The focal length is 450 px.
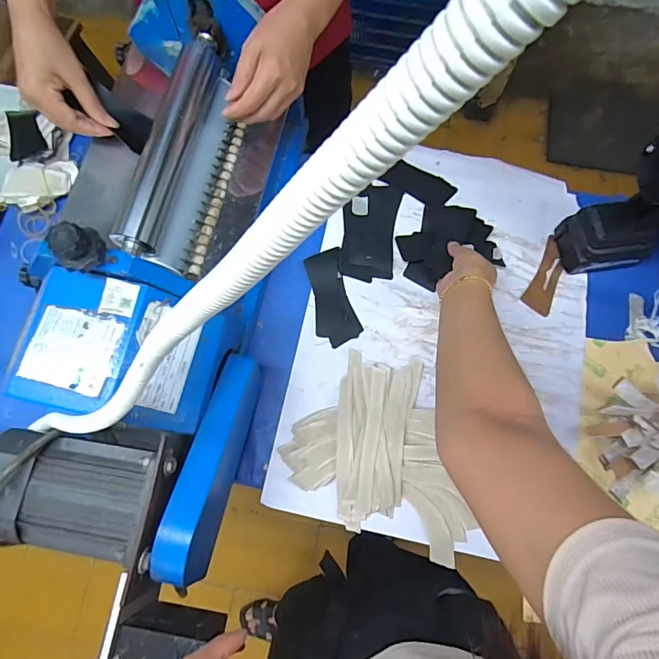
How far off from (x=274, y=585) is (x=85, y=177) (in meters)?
1.15

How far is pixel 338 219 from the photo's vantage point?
0.69 metres

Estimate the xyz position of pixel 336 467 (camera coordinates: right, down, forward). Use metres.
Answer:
(0.008, 0.175, 0.575)

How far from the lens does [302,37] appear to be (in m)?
0.49

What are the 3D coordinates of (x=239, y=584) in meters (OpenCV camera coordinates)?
(-0.247, 0.701, 1.241)

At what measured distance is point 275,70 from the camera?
0.48m

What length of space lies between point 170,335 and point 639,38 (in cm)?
193.5

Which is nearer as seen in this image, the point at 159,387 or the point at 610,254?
the point at 159,387

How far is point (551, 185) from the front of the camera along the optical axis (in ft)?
2.26

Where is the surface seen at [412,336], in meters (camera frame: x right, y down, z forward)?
(0.117, 0.011, 0.639)

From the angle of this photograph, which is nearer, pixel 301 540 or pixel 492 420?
pixel 492 420

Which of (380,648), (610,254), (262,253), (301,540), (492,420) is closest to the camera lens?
(262,253)

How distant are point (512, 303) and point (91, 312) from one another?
0.54m

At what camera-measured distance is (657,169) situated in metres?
0.48

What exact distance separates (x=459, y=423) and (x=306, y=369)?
0.31 m

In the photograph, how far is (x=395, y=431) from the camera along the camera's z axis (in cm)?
58.2

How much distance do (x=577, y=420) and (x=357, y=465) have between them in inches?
11.57

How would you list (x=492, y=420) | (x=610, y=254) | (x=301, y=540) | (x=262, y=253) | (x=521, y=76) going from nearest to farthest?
(x=262, y=253) < (x=492, y=420) < (x=610, y=254) < (x=301, y=540) < (x=521, y=76)

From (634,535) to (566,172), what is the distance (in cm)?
159.9

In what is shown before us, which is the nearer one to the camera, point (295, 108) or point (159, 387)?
point (159, 387)

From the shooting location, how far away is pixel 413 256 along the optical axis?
2.160 ft

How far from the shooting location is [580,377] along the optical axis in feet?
1.99

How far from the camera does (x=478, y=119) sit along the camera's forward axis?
1523 millimetres
